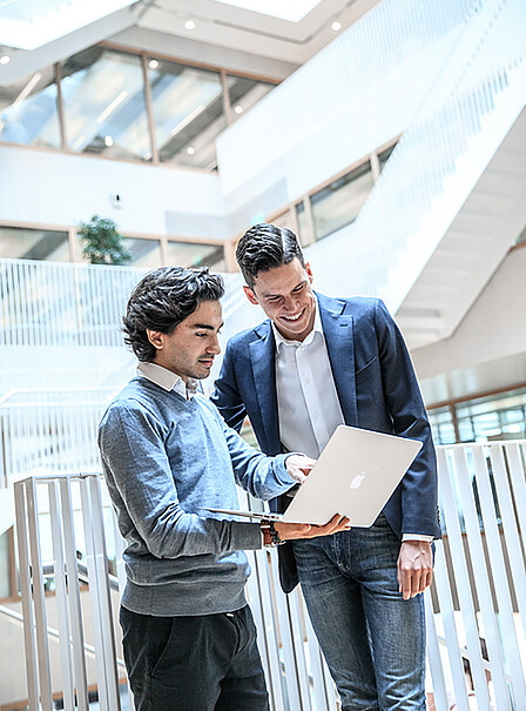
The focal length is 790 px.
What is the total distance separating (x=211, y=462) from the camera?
5.53ft

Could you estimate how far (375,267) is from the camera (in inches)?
294

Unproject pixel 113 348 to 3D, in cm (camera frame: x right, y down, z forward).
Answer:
(-158, -7, 829)

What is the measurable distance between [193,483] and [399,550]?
1.81 ft

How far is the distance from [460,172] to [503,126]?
517mm

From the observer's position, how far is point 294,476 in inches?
68.0

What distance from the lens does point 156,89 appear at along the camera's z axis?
37.4 ft

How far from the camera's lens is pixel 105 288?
28.3 feet

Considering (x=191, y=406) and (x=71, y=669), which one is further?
(x=71, y=669)

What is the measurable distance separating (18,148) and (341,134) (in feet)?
13.8

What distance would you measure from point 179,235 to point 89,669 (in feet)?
20.9

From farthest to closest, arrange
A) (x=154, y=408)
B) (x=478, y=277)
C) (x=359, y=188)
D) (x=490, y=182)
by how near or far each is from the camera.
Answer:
(x=359, y=188), (x=478, y=277), (x=490, y=182), (x=154, y=408)

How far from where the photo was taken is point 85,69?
10922mm

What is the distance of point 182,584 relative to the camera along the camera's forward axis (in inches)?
62.2

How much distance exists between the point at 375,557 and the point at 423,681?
316 mm

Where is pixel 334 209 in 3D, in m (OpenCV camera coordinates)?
(0.91, -1.86, 10.01)

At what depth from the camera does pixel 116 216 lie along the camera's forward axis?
10688 millimetres

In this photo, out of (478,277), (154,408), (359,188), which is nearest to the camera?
(154,408)

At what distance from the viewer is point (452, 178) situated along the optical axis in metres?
6.73

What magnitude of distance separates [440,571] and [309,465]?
3.32ft

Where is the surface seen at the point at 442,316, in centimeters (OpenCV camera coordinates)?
(185, -40, 810)

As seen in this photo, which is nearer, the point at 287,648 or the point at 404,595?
the point at 404,595

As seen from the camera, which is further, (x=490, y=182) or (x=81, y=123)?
(x=81, y=123)
